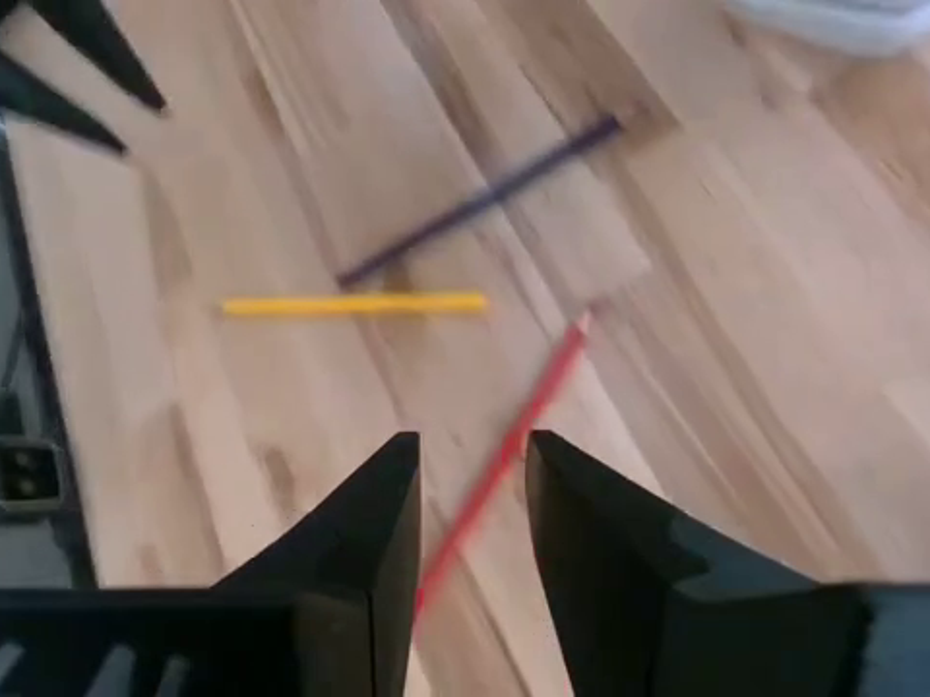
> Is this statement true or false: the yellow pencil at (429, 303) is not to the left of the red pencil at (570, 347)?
false
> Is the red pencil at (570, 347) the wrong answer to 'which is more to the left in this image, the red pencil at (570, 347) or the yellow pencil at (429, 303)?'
yes
